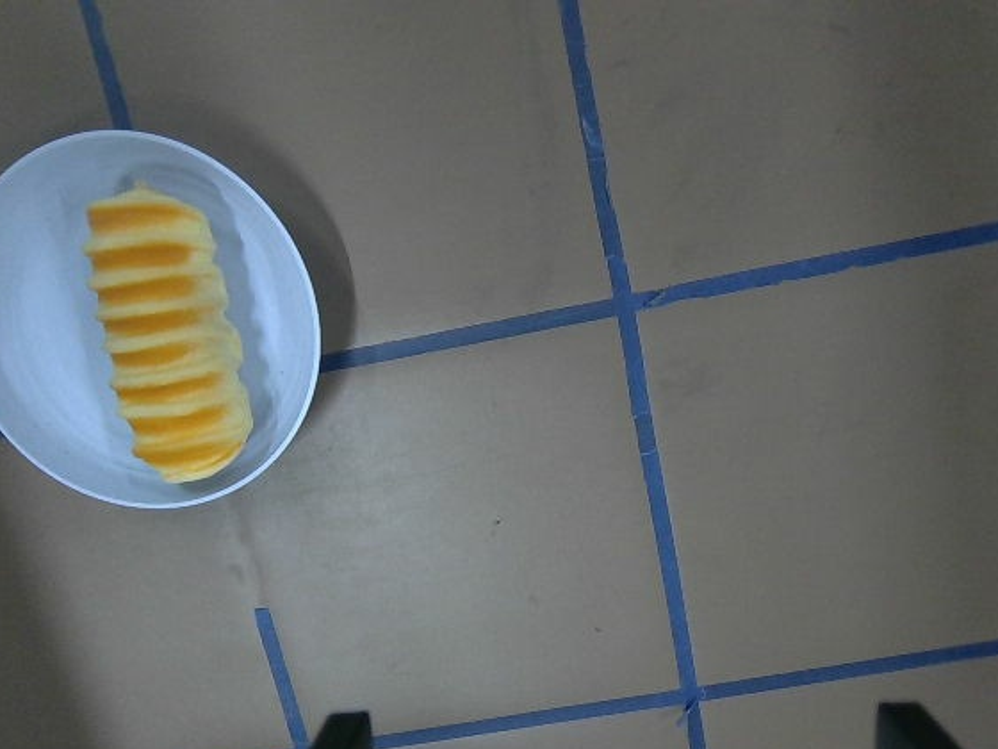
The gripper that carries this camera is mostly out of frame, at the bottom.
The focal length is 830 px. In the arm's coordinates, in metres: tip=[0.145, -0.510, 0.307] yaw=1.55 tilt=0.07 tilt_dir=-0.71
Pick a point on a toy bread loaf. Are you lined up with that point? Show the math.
Toy bread loaf: at (171, 339)
Where the gripper would land: (605, 437)
Gap right in the image ≈ -0.221 m
Gap up in the image ≈ 0.062 m
Image right, in the arm's axes = (cos(yaw), sin(yaw)) = (cos(1.55), sin(1.55)) = (0.021, 1.000)
Image up, in the arm's axes = (-sin(yaw), cos(yaw)) = (-1.000, 0.021)
Move = gap right × image right + gap up × image up = -0.221 × (0.021, 1.000) + 0.062 × (-1.000, 0.021) = (-0.067, -0.220) m
Goal = tip + move = (0.145, -0.510) + (-0.067, -0.220) = (0.078, -0.730) m
Distance to move = √((-0.067)² + (-0.220)²) = 0.230 m
Lined up (within 0.02 m)? 0.230 ≥ 0.02, so no
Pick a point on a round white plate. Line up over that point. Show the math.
Round white plate: at (49, 396)
Where the gripper would land: (605, 437)
Gap right in the image ≈ -0.317 m
Gap up in the image ≈ 0.029 m
Image right, in the arm's axes = (cos(yaw), sin(yaw)) = (cos(1.55), sin(1.55)) = (0.021, 1.000)
Image up, in the arm's axes = (-sin(yaw), cos(yaw)) = (-1.000, 0.021)
Move = gap right × image right + gap up × image up = -0.317 × (0.021, 1.000) + 0.029 × (-1.000, 0.021) = (-0.036, -0.316) m
Goal = tip + move = (0.145, -0.510) + (-0.036, -0.316) = (0.109, -0.826) m
Distance to move = √((-0.036)² + (-0.316)²) = 0.318 m
Lined up before moving (within 0.02 m)? 0.318 ≥ 0.02, so no
